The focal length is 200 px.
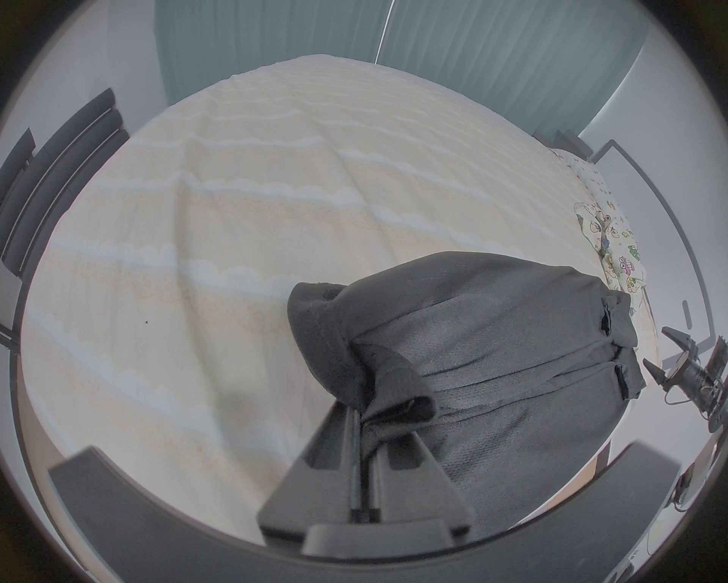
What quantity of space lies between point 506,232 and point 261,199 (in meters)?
0.23

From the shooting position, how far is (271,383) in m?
0.08

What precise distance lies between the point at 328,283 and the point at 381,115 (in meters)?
0.29

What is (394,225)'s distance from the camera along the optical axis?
5.55 inches

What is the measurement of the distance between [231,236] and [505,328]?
0.20m

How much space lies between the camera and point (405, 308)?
0.370 feet

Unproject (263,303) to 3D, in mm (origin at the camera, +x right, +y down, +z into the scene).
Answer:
(-53, 6, 99)

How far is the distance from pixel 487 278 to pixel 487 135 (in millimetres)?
470

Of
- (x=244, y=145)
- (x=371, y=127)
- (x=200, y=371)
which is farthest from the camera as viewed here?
(x=371, y=127)

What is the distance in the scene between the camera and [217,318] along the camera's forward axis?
0.293 feet

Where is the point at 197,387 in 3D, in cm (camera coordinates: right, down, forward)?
(-8.0, 4.6, 7.2)

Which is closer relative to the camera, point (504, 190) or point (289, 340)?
point (289, 340)

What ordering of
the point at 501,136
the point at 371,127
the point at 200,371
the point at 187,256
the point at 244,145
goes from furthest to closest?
the point at 501,136 > the point at 371,127 > the point at 244,145 > the point at 187,256 > the point at 200,371

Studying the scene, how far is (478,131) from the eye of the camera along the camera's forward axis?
1.105 feet

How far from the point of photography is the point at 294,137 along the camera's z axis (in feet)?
0.55

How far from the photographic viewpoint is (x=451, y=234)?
152 millimetres

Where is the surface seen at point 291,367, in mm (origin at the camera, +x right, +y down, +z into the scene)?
(-35, 37, 89)

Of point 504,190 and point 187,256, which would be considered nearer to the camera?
point 187,256

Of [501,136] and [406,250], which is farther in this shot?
[501,136]

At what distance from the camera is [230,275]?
3.95 inches

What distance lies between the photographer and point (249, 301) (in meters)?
0.10

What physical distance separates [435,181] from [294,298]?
178 mm

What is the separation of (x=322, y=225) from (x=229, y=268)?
6.4 centimetres
